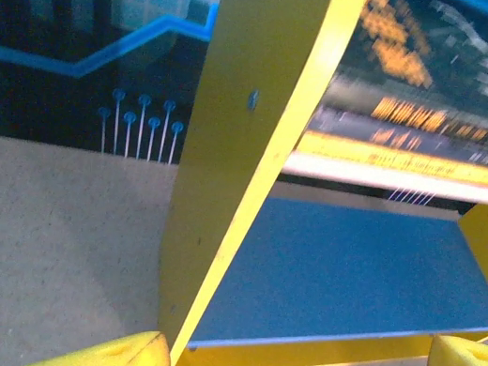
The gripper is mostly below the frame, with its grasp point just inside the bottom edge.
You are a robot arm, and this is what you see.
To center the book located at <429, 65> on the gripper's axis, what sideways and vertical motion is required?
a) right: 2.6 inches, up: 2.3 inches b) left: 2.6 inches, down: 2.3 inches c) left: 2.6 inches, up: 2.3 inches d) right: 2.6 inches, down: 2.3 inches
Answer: a
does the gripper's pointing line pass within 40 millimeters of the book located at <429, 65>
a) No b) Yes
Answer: a
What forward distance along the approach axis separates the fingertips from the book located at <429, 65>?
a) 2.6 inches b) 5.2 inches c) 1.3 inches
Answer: b
